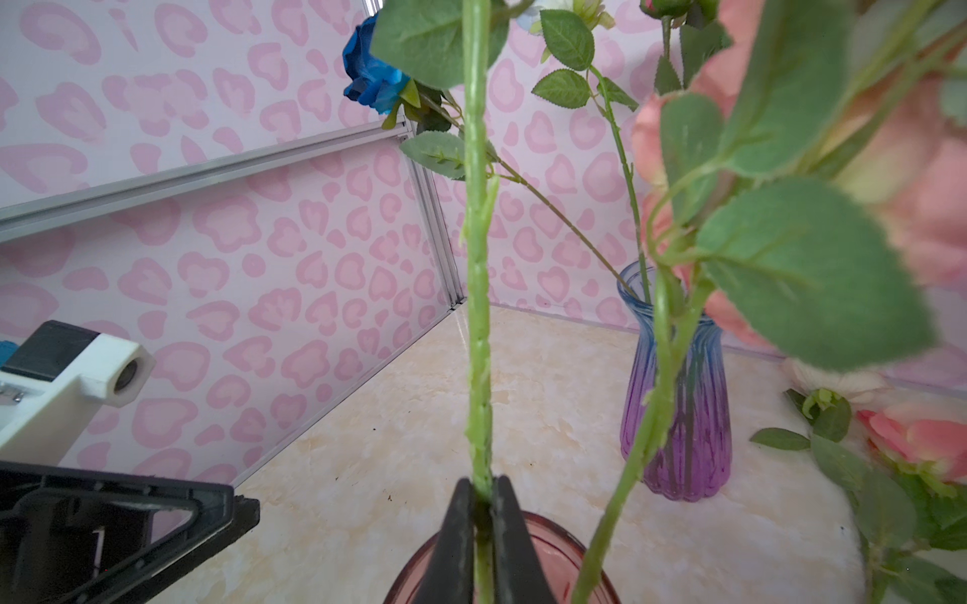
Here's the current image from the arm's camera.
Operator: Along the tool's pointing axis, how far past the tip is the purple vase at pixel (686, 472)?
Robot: Approximately 159 millimeters.
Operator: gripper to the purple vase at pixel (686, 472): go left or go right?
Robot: Right.
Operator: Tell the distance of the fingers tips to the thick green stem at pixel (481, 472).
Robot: Approximately 11 millimeters.
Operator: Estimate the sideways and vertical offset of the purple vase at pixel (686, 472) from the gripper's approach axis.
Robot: 202 millimeters right, 197 millimeters down.
